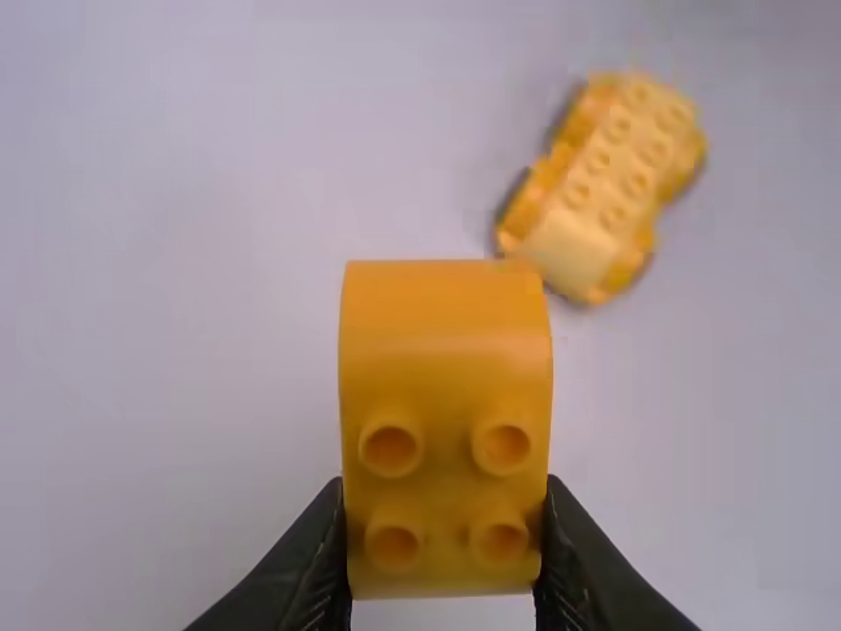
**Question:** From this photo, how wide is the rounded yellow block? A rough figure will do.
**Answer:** 0.03 meters or so.

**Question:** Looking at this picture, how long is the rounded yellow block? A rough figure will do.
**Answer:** I make the rounded yellow block about 0.05 meters.

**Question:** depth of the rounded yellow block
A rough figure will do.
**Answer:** Its depth is about 0.07 meters.

